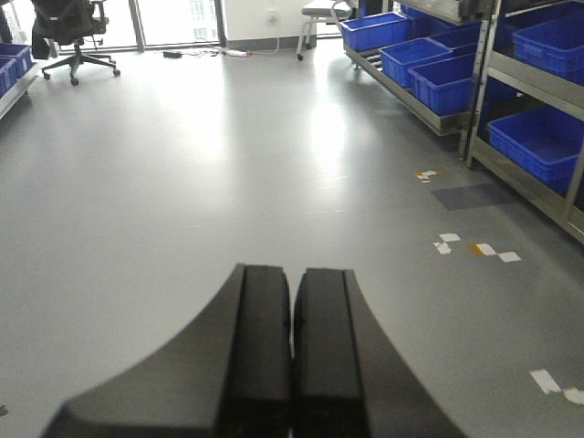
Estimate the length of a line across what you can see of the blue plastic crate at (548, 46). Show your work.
Physical size ≈ 15.7 cm
Edge pixels: (548, 22), (548, 68)
Size in the image = 68 - 22 = 46 px
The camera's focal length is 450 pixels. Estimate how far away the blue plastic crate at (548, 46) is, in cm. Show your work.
Distance from the camera = focal length × physical size / size in the image = 450 × 15.7 / 46 = 153.6 cm
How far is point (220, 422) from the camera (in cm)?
6.4
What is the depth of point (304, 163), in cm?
229.6
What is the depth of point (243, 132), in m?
2.662
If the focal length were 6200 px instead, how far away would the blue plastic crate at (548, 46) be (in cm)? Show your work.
Distance from the camera = focal length × physical size / size in the image = 6200 × 15.7 / 46 = 2116.1 cm
